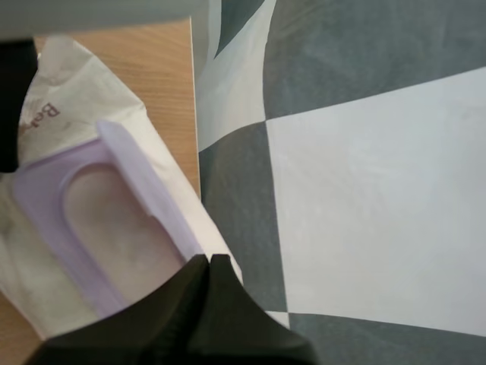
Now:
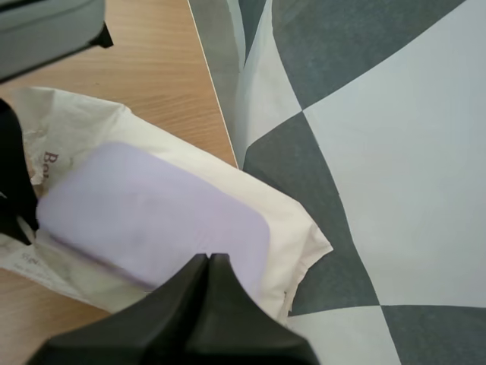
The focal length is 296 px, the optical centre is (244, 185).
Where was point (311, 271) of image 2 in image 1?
hidden
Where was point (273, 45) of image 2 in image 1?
[263, 58]
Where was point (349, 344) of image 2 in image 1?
hidden
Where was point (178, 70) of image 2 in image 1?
[162, 45]
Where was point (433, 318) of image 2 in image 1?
[334, 325]
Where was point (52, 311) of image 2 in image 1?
out of view
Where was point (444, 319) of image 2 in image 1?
[343, 327]
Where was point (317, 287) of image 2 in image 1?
hidden
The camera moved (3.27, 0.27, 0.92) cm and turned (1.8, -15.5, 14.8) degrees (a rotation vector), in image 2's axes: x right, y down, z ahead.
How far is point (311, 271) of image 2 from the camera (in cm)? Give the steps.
Same point in image 1: hidden, so can't triangulate
Estimated depth ≈ 24.0 cm
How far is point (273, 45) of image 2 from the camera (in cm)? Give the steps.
Same point in image 1: (263, 58)
Lens distortion: small
With the camera's turn undone = (263, 58) rotated by (-1.8, 15.5, -14.8) degrees = (311, 53)
Shift in x = 311 - 273 = 38 px
Pixels from centre = 311 - 244 = 67 px
Depth = (focal length * move right - pixels from centre * move ahead) / shift = (296 * 3.27 - 67 * 0.92) / 38 = (967.92 - 61.64) / 38 = 906.28 / 38 = 23.8 cm
